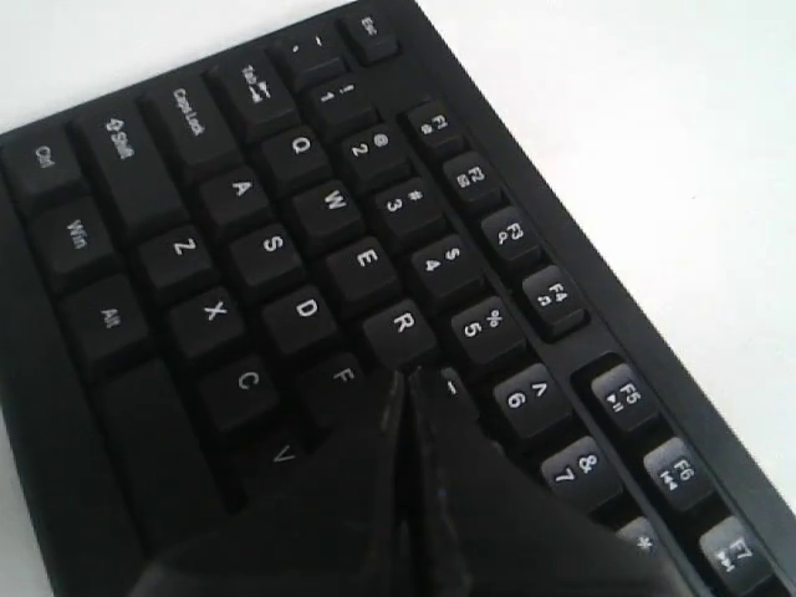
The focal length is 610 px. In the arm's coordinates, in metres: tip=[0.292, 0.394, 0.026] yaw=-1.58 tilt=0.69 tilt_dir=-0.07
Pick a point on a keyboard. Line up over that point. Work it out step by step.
Keyboard: at (305, 210)
Where the gripper would land: (398, 451)
Offset right in the picture ≈ -0.025 m
Offset up in the picture ≈ 0.058 m
Picture right, in the arm's axes = (cos(yaw), sin(yaw)) = (cos(-1.58), sin(-1.58)) = (-0.009, -1.000)
Picture up, in the arm's axes = (-sin(yaw), cos(yaw)) = (1.000, -0.009)
Move = offset right × picture right + offset up × picture up = -0.025 × (-0.009, -1.000) + 0.058 × (1.000, -0.009) = (0.058, 0.024) m
New position = tip + move = (0.292, 0.394) + (0.058, 0.024) = (0.350, 0.418) m
Length of the move = √(0.058² + 0.024²) = 0.063 m
Lined up before the move (within 0.02 m)? 0.063 ≥ 0.02, so no
